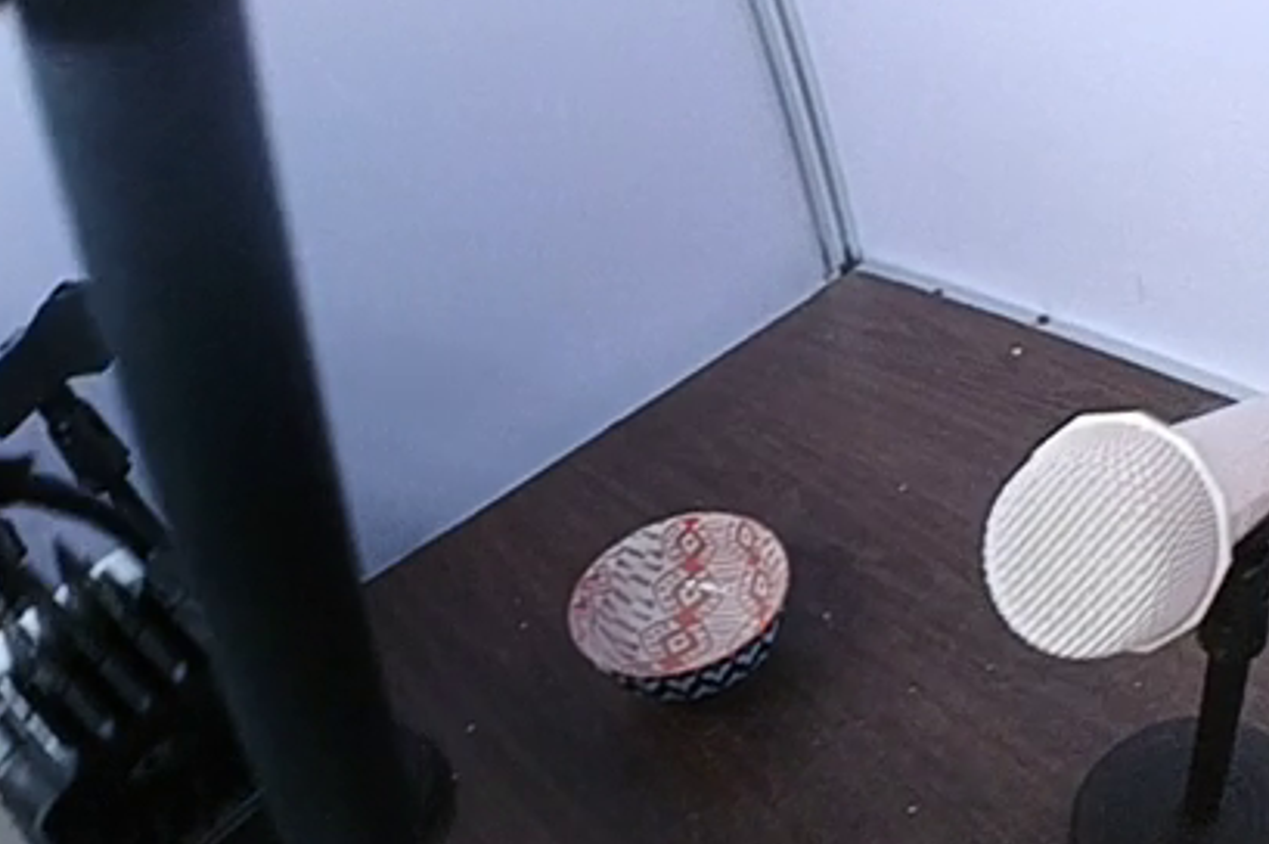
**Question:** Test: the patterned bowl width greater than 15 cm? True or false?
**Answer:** False.

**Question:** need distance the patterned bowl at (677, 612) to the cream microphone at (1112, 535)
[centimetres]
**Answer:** I get 41.4 cm.

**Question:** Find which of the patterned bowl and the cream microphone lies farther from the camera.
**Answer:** The patterned bowl lies farther out.

